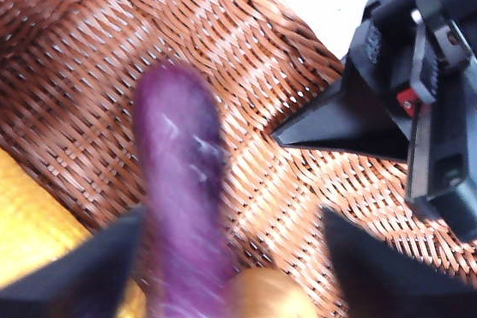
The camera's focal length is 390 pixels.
From the current fingertip position, the eggplant located at column 179, row 189 is reached by moving 1.7 centimetres to the left, 1.1 centimetres up and 0.1 centimetres back.
The TCP must translate sideways to align with the yellow-orange vegetable located at column 2, row 216, by 10.0 centimetres to the left.
The forward offset of the yellow-orange vegetable located at column 2, row 216 from the gripper's fingertips along the tool axis is 3.3 centimetres.
